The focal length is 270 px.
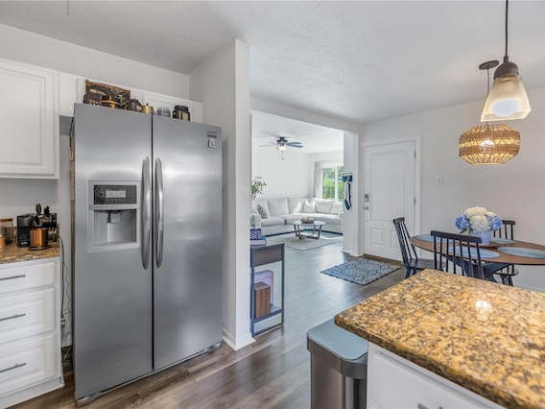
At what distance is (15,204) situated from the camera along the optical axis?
82.4 inches

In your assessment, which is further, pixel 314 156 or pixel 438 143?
pixel 314 156

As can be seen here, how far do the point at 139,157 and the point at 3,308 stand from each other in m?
1.11

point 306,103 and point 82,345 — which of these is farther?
point 306,103

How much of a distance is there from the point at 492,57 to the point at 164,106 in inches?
116

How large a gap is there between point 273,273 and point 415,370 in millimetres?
2074

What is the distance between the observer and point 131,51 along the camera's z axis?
7.83ft

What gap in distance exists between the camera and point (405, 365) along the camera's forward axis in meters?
0.71

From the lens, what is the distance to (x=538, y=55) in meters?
2.35

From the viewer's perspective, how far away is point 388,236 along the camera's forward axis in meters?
4.69

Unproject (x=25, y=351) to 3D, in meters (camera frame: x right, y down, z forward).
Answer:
(-1.43, 0.86, 1.66)

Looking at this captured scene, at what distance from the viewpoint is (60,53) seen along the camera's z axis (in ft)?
7.37

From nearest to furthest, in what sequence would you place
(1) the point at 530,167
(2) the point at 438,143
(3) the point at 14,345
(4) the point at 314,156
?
(3) the point at 14,345, (1) the point at 530,167, (2) the point at 438,143, (4) the point at 314,156

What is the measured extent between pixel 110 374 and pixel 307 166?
27.4ft

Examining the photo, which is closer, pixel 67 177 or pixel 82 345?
pixel 82 345

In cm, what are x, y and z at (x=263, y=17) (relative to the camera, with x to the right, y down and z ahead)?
(-6, -130, 191)

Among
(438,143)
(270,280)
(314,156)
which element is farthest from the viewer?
(314,156)

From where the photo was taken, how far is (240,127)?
87.3 inches

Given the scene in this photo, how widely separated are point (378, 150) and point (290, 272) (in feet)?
8.59

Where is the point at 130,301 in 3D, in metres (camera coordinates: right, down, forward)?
(-0.90, 0.62, 1.78)

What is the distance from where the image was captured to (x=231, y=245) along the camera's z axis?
89.2 inches

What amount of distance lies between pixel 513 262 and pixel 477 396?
204 centimetres

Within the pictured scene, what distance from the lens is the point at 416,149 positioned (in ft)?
13.9
